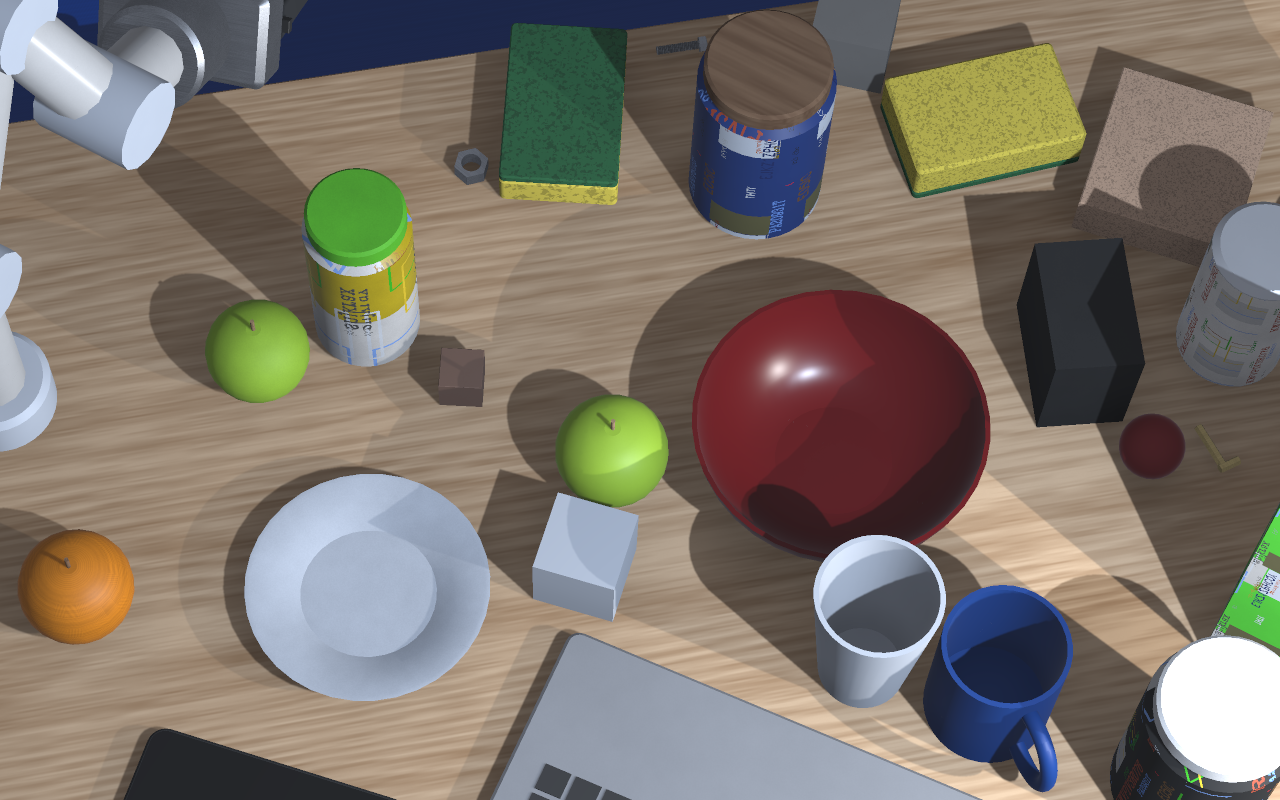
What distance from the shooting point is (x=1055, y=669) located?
173.5 centimetres

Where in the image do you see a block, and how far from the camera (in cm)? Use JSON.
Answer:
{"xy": [1080, 332], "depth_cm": 179.7}

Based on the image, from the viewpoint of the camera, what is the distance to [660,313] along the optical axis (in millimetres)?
1884

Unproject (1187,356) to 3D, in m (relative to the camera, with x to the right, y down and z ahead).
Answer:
(0.337, -0.027, 1.867)

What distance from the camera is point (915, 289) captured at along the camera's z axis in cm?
189.6

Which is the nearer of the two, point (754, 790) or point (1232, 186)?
point (754, 790)

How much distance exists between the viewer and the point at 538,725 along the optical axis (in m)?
1.750

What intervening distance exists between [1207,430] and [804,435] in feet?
0.814

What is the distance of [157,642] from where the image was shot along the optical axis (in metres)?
1.779

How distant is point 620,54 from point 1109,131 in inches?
12.33

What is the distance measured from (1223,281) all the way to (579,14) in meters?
0.622

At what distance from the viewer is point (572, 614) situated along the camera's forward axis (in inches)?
70.63

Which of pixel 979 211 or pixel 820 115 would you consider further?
pixel 979 211

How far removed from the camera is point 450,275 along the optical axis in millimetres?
1891

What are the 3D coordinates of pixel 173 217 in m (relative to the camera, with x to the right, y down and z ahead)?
(-0.293, -0.115, 1.904)

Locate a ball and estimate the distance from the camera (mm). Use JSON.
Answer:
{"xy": [1152, 446], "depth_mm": 1811}

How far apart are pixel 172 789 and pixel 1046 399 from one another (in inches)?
22.23

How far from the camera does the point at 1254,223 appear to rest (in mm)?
1783

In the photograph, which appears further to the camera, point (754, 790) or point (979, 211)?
point (979, 211)
